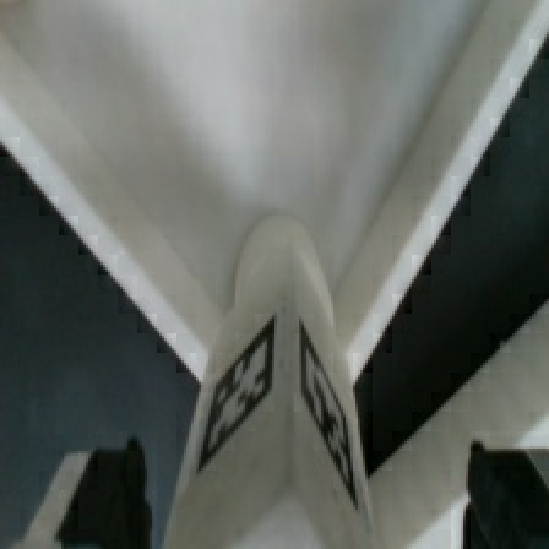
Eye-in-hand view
[request] How far is the surface at (x=471, y=131) from me, looking through this camera (m)?
[reply] I'd say 0.126 meters.
[request] How far from the camera would you say the surface at (x=155, y=212) is (m)?
[reply] Roughly 0.145 meters.
[request] What's the depth to the surface at (x=285, y=430) (m)?
[reply] Roughly 0.066 meters.
[request] What is the distance between the camera and the surface at (x=339, y=412) (m)?
[reply] Close to 0.095 meters.
[request] In this picture, how far from the camera is the surface at (x=430, y=273) (m)?
[reply] Looks like 0.160 meters.
